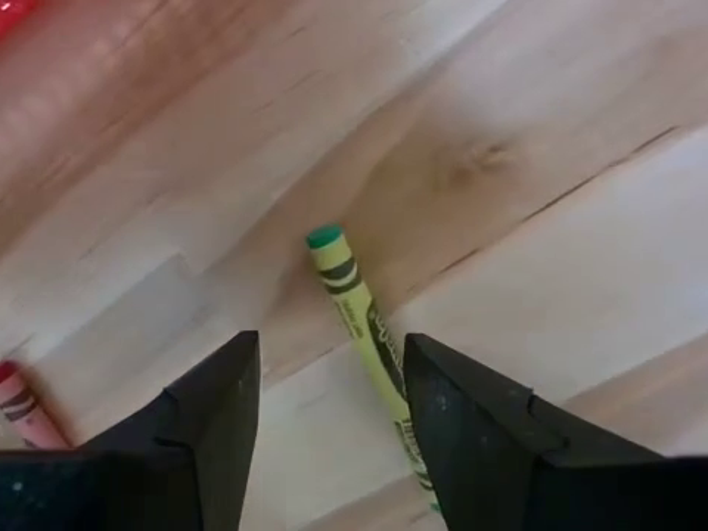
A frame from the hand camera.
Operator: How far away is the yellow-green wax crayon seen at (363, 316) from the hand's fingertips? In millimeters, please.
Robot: 12
